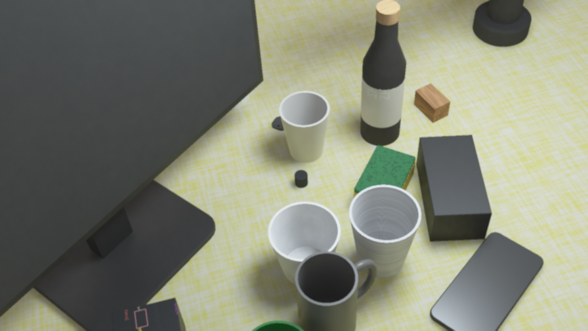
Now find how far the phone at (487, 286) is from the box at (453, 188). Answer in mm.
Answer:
I'd say 131 millimetres.
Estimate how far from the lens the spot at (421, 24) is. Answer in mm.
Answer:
The camera is 1226 millimetres from the spot at (421, 24).
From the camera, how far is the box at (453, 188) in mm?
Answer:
That's 914 millimetres.
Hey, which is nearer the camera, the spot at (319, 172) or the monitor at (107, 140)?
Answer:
I'd say the monitor at (107, 140).
